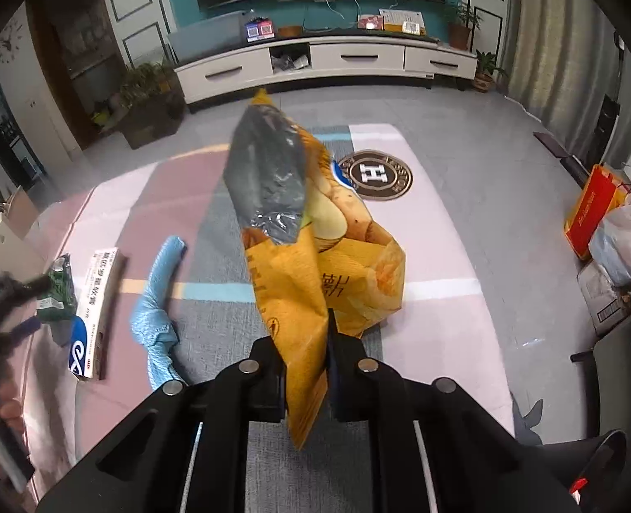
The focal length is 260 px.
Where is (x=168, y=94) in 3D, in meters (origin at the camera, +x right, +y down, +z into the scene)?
(-0.927, -1.026, 1.179)

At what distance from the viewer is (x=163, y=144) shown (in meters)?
1.23

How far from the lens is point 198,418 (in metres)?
0.06

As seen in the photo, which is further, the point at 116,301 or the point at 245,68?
the point at 245,68

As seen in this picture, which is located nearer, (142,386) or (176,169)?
(142,386)

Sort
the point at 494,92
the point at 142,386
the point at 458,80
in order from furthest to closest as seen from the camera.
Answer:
the point at 494,92 → the point at 458,80 → the point at 142,386

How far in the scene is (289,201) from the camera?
0.08m

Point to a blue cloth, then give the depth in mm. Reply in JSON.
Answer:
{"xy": [160, 298], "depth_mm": 173}

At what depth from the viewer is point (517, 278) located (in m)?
0.61

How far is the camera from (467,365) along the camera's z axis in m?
0.15

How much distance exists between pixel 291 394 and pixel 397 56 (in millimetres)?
1824

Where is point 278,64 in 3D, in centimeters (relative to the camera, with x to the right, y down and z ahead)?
(-22.3, -119.7, 125.2)

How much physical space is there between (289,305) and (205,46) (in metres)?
1.81

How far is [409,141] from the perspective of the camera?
100.6cm

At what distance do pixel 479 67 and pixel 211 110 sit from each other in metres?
2.12

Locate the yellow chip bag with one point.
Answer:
(313, 249)

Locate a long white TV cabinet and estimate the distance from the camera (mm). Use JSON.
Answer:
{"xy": [325, 63], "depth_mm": 1243}

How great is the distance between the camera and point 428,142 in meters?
1.00

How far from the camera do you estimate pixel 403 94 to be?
1323mm

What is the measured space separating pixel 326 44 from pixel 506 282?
1.53 meters
